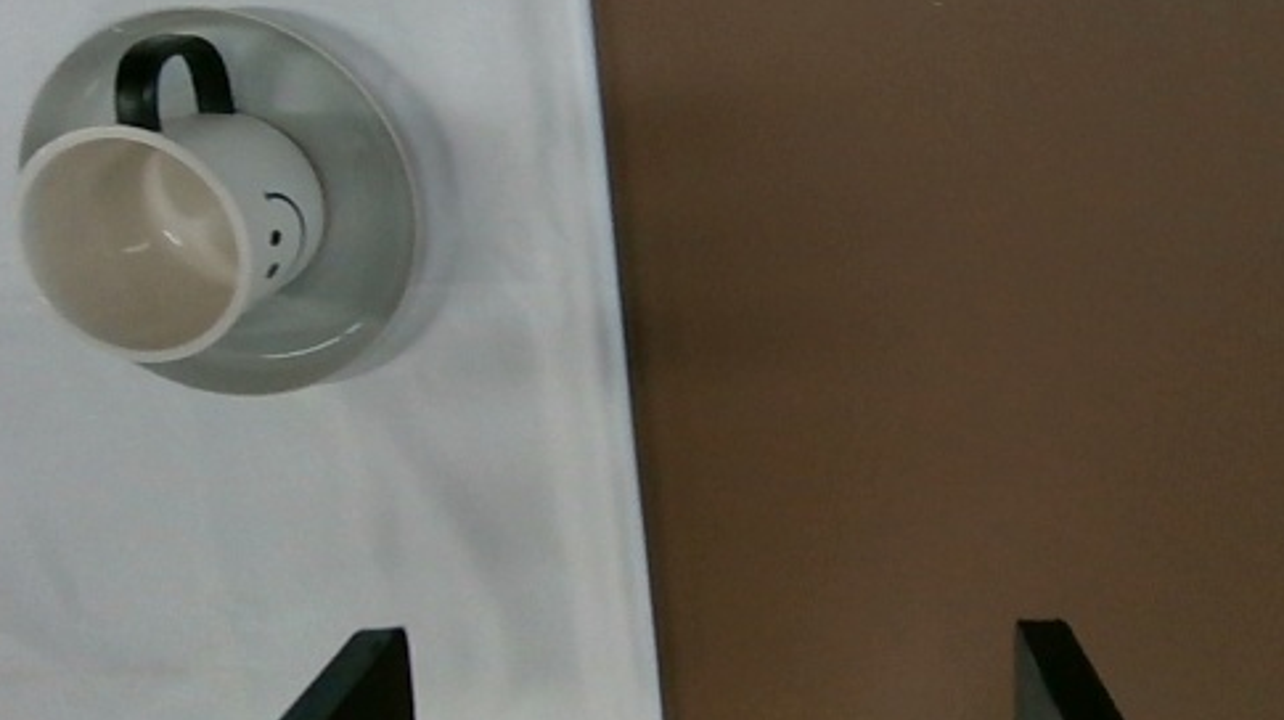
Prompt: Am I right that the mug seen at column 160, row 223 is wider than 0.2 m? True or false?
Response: False.

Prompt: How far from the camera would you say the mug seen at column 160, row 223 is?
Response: 488 mm.

